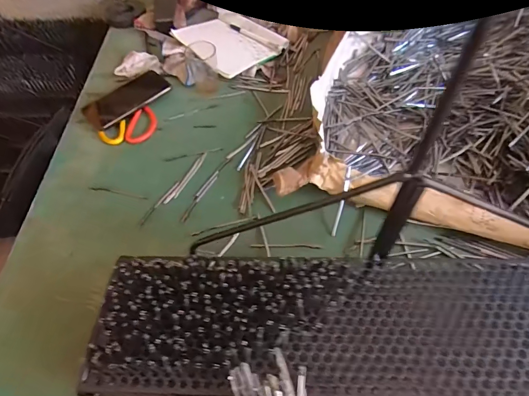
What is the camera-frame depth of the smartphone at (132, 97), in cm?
67.2
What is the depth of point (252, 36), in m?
0.76
